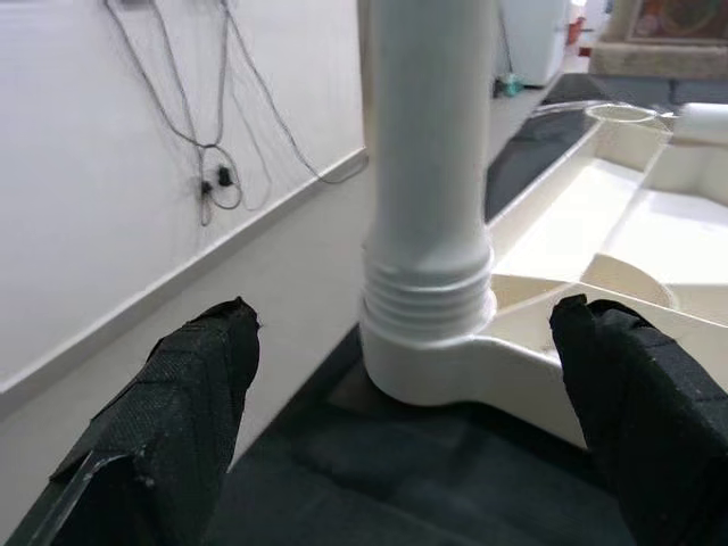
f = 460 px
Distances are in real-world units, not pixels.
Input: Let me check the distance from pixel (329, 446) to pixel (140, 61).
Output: about 122.3 centimeters
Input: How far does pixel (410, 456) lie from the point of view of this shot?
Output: about 18.1 centimeters
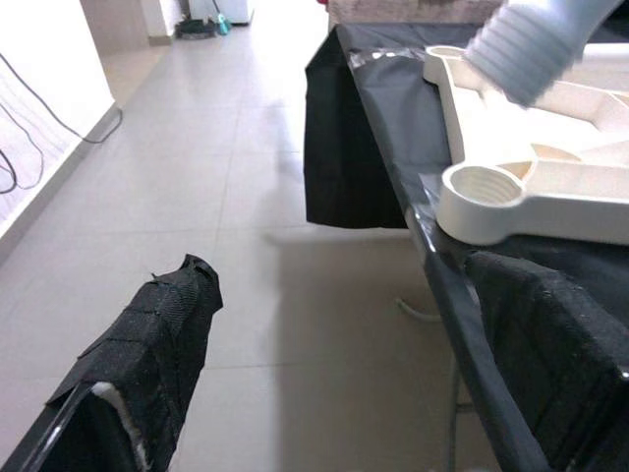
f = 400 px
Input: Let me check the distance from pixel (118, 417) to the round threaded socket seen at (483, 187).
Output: about 29.4 centimeters
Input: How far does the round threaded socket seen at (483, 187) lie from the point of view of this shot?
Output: about 30.2 centimeters
